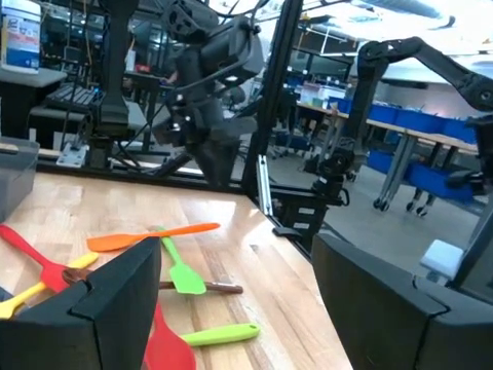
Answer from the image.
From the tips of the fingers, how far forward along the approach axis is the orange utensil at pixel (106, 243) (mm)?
Approximately 319 millimetres
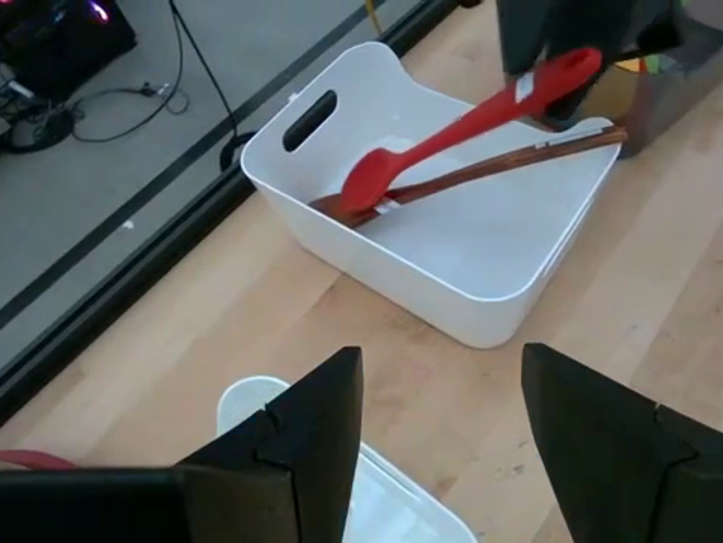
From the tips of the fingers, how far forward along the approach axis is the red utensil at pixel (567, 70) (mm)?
Approximately 147 millimetres
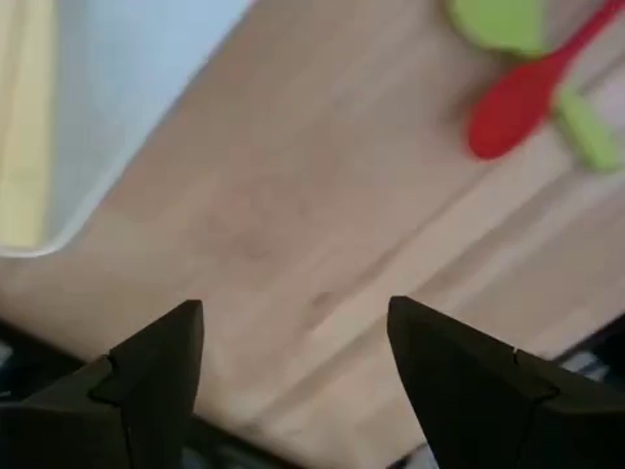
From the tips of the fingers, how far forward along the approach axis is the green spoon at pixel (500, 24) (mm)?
Approximately 162 millimetres
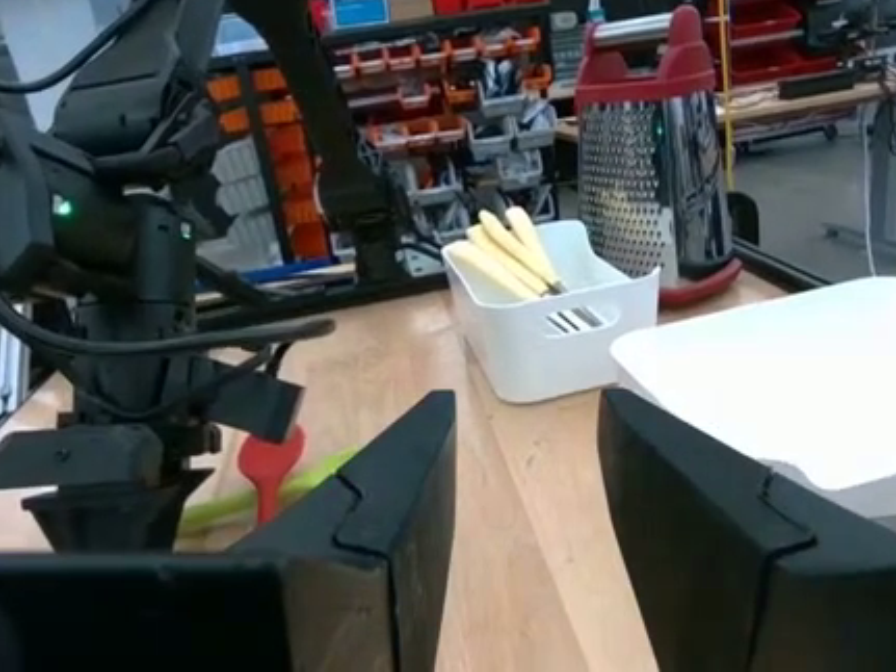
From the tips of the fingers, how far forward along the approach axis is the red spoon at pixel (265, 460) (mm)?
Approximately 272 millimetres
